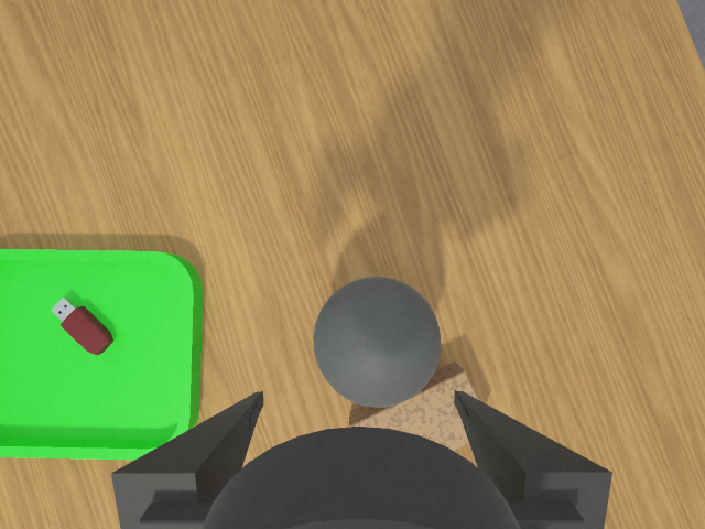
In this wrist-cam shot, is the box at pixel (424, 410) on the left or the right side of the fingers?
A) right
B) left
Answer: A)
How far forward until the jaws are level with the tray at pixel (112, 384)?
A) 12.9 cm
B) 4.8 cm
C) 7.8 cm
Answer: C)
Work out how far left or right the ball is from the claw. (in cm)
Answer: right: 0.9 cm
